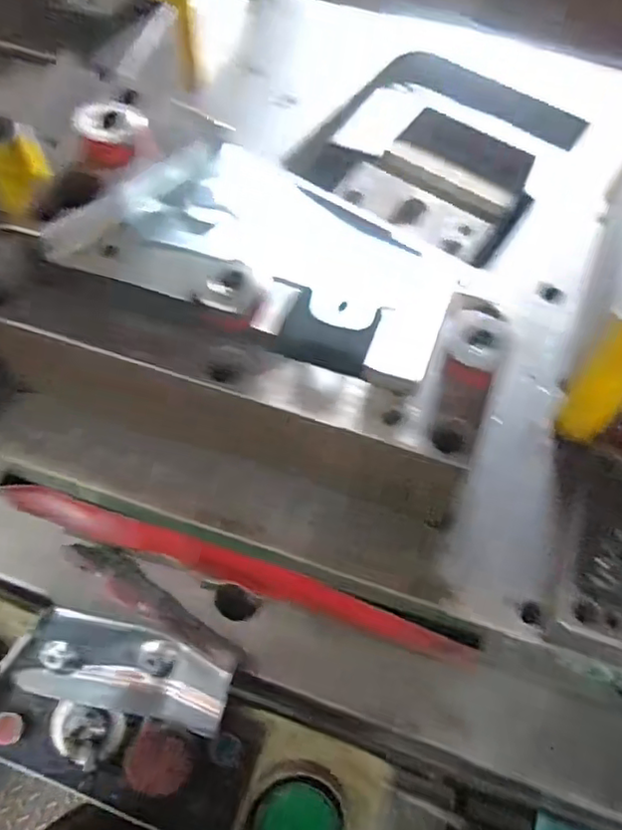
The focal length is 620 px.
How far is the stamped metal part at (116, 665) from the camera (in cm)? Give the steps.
Opposite edges: (21, 647), (228, 697)
Real span ≈ 19.5 cm
Span in the image = √((228 - 21)² + (697 - 647)²) = 213 px
Distance from the camera = focal length × real span / span in the image = 620 × 19.5 / 213 = 56.8 cm
